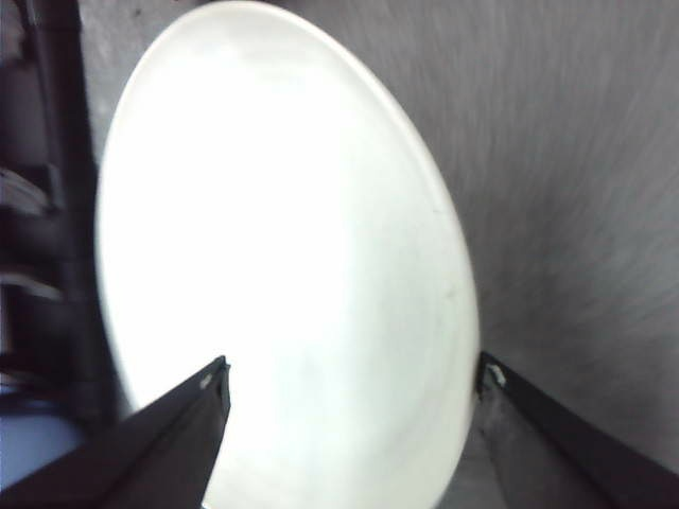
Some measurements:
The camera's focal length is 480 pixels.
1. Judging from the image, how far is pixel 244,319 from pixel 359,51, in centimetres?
12.8 centimetres
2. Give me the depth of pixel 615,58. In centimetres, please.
12.3 centimetres
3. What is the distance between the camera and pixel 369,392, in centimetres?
18.1 centimetres
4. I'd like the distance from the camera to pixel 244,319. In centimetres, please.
22.6 centimetres
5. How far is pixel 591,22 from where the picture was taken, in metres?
0.125 metres
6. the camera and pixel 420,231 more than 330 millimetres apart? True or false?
false
